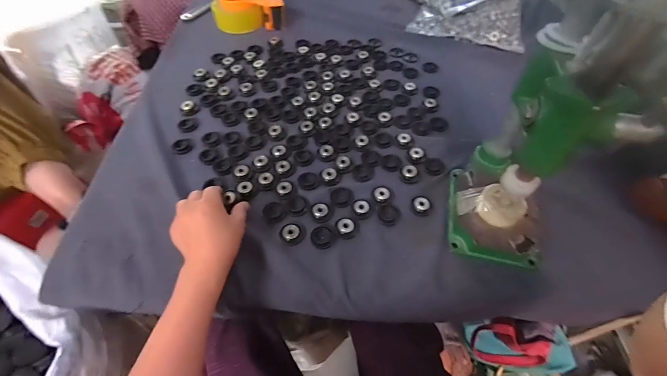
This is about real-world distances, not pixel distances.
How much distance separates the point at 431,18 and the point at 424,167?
446 millimetres

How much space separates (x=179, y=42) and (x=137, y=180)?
0.414 metres

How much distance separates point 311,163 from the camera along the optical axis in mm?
517

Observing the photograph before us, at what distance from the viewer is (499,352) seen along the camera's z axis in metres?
0.697

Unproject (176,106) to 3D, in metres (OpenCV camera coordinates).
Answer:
(-0.291, -0.151, 0.587)

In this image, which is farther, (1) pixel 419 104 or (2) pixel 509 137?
(1) pixel 419 104

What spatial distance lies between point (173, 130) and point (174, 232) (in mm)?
237

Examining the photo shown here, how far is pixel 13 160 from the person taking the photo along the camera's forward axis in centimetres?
51.9

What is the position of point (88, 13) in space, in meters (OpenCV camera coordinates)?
(-0.879, -0.626, 1.138)

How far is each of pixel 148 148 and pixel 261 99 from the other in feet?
0.703

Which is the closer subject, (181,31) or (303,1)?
(181,31)

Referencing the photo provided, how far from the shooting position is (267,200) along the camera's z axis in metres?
0.473

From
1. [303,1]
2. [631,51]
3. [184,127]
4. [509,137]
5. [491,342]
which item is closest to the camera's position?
[631,51]

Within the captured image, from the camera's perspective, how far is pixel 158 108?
579 mm

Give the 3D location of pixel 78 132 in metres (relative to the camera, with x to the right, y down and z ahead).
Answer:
(-0.739, -0.160, 0.919)

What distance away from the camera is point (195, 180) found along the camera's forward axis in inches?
19.15

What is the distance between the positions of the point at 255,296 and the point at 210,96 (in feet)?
1.310

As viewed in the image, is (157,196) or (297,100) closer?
(157,196)

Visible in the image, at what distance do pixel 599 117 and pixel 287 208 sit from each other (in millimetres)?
368

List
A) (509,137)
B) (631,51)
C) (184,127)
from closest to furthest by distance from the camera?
(631,51)
(509,137)
(184,127)

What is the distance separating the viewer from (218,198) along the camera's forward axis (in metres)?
0.417

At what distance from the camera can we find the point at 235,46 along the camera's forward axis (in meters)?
0.736

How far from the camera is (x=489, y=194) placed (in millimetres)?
423
